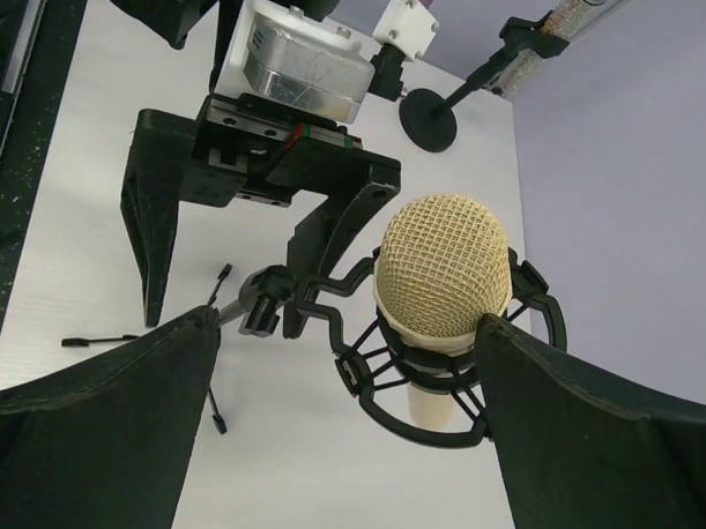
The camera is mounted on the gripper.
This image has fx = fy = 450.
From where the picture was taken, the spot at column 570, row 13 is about 20 inches away.
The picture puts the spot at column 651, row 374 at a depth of 23 inches.
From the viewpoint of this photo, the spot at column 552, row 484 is 4 inches away.
